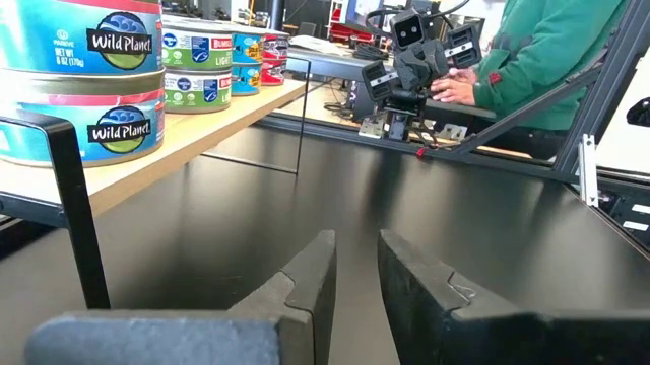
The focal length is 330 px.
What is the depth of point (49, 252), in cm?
32.0
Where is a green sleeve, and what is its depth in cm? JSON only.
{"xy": [567, 31], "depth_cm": 70.9}
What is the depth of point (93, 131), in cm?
15.9
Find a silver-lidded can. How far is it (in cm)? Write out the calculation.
Pixel: (197, 89)
Edges: (197, 70), (198, 113)
Size in pixels = sqrt((198 - 197)**2 + (113 - 70)**2) = 43 px
Physical size ~ 3.3 cm
Depth = focal length * physical size / size in pixels = 330 * 3.3 / 43 = 25.3 cm
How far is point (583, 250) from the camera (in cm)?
46.8
